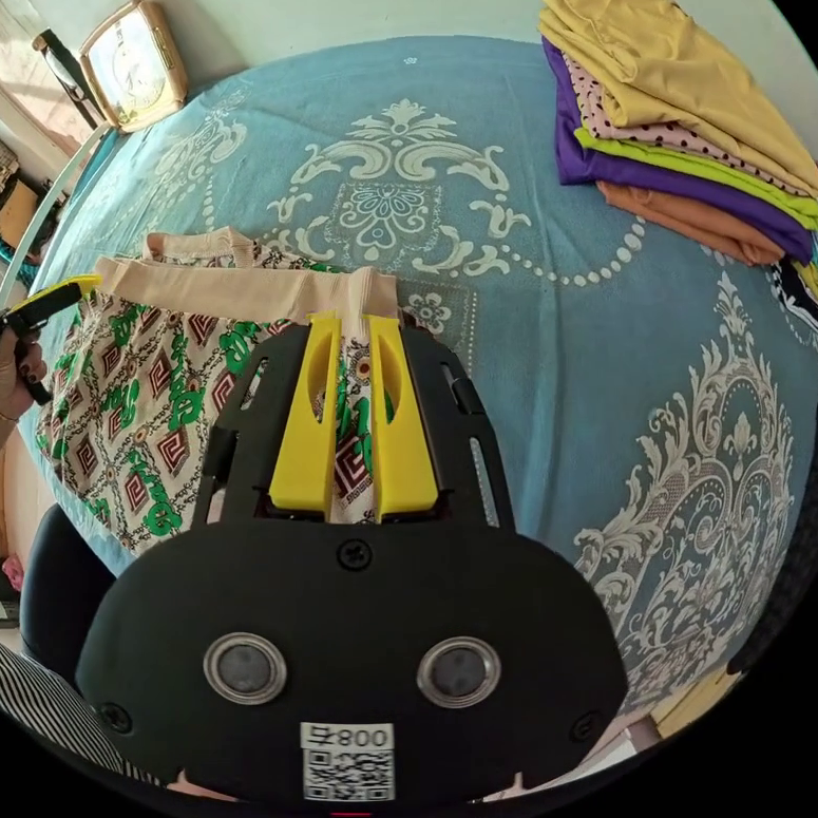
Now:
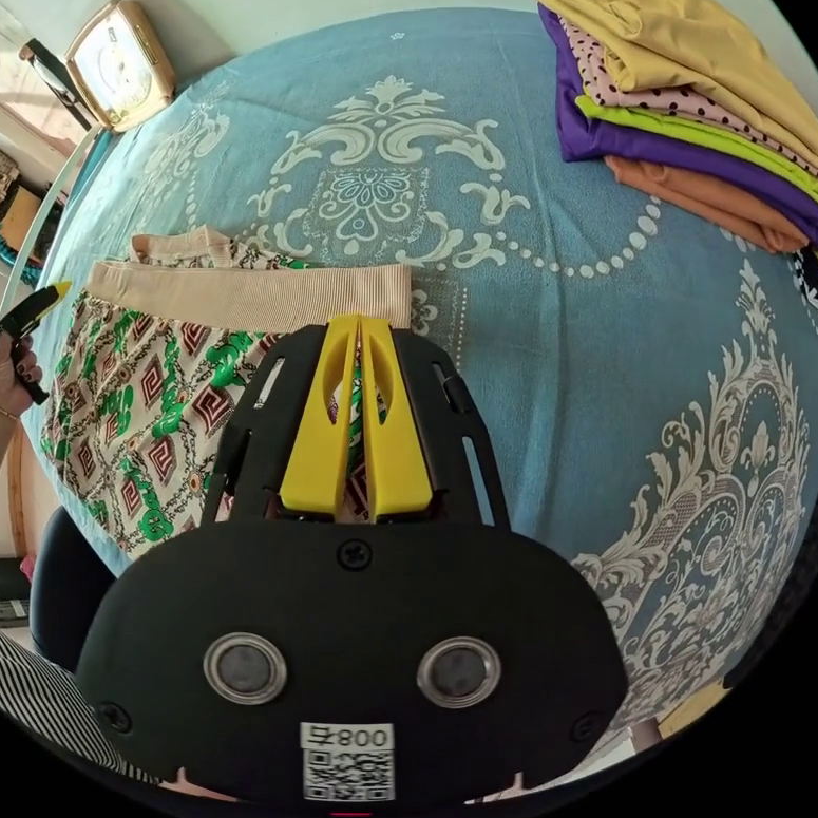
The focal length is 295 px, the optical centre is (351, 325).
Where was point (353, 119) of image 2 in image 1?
[370, 137]
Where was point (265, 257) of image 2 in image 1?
[288, 259]
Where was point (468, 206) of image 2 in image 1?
[476, 221]
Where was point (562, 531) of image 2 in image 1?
[565, 508]
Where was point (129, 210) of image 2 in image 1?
[139, 209]
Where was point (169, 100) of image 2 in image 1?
[180, 105]
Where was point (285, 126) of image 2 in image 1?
[304, 138]
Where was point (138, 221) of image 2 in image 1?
[150, 220]
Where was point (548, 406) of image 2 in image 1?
[549, 395]
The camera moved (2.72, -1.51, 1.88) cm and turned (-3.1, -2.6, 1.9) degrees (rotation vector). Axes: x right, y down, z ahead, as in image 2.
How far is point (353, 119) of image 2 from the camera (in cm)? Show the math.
Match in image 1: (370, 137)
Lens distortion: too large to triangulate
Depth ≈ 28.5 cm
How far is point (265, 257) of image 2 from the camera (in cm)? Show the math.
Match in image 1: (288, 259)
Lens distortion: small
Without the rotation = (288, 259) rotated by (3.1, 2.6, -1.9) degrees = (299, 245)
Parallax in x = 299 - 265 = 34 px
Pixels from centre = 299 - 351 = -52 px
Depth = (focal length · move right - pixels from centre · move ahead) / parallax = (295 · 2.72 - (-52) · 1.88) / 34 = (802.4 - (-97.76)) / 34 = 900.16 / 34 = 26.5 cm
